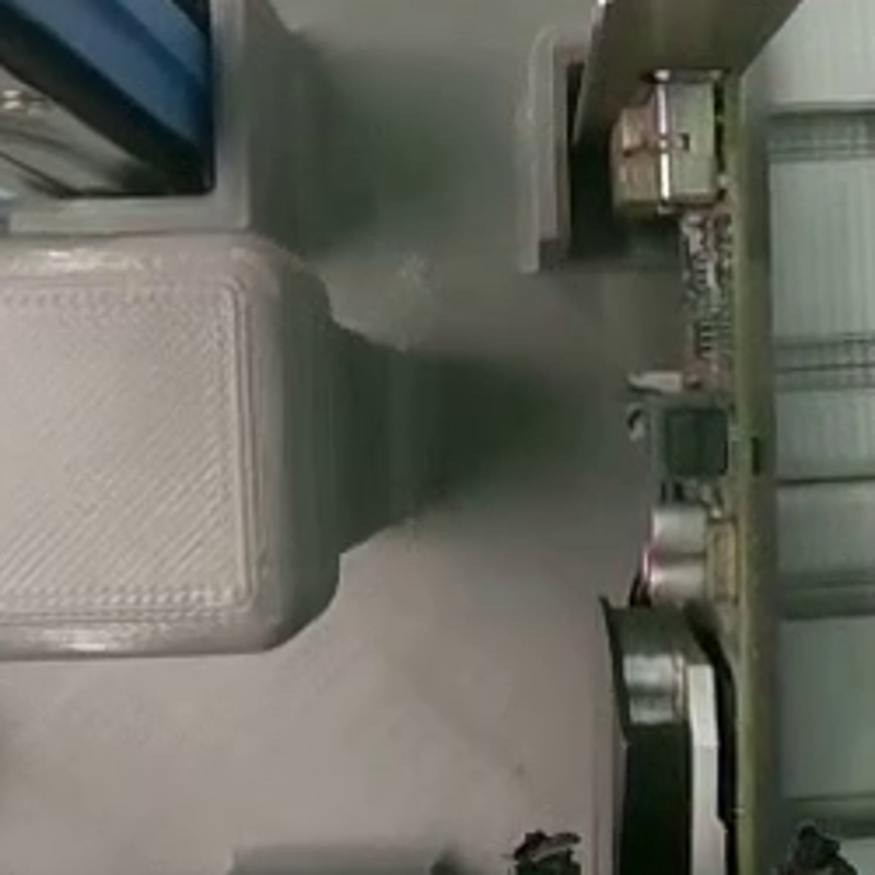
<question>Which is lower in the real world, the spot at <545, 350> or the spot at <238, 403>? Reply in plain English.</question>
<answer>The one that's lower is the spot at <545, 350>.</answer>
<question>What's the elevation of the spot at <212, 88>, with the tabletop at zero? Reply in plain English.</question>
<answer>The spot at <212, 88> is 3.9 centimeters above the tabletop.</answer>
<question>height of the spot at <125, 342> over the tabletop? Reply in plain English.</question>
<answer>The spot at <125, 342> is 14.2 centimeters above the tabletop.</answer>
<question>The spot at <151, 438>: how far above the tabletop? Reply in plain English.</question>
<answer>Relative to the tabletop, the height of the spot at <151, 438> is 14.3 centimeters.</answer>
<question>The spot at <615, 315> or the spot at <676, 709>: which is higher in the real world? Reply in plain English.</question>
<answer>Of the spot at <615, 315> and the spot at <676, 709>, the spot at <676, 709> is higher.</answer>
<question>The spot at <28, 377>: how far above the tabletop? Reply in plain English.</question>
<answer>Relative to the tabletop, the height of the spot at <28, 377> is 14.2 centimeters.</answer>
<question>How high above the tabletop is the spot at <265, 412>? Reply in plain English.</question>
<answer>Measured up from the tabletop, the spot at <265, 412> is at 14.2 centimeters.</answer>
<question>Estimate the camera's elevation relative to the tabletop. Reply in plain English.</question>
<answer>The camera is 23.6 centimeters above the tabletop.</answer>
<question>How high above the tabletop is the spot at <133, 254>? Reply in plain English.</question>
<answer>Measured up from the tabletop, the spot at <133, 254> is at 14.1 centimeters.</answer>
